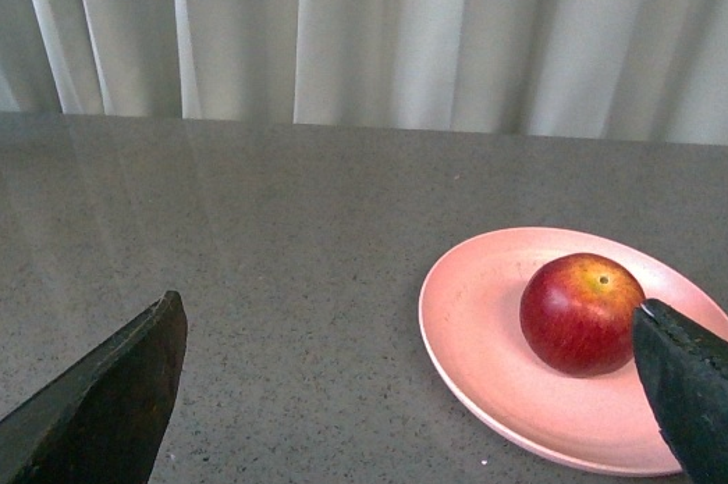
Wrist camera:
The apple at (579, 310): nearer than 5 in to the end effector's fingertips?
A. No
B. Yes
A.
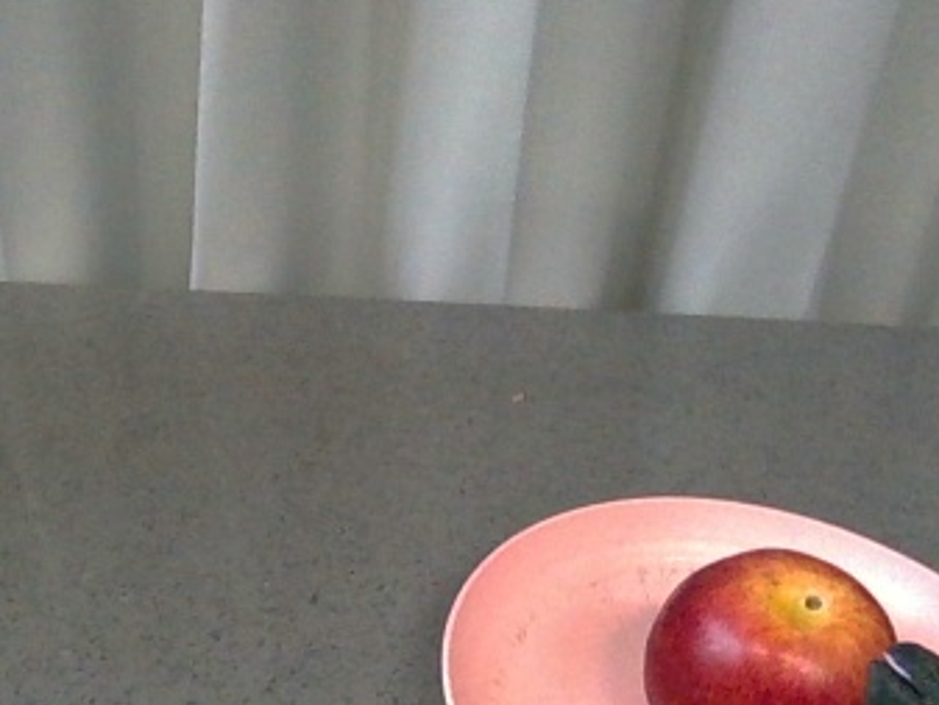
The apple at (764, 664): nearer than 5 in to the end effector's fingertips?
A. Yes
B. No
B.
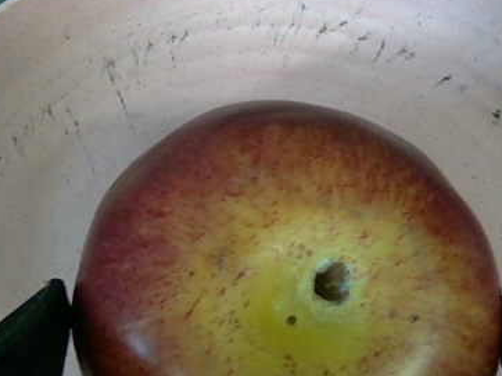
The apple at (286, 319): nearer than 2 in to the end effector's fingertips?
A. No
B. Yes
B.
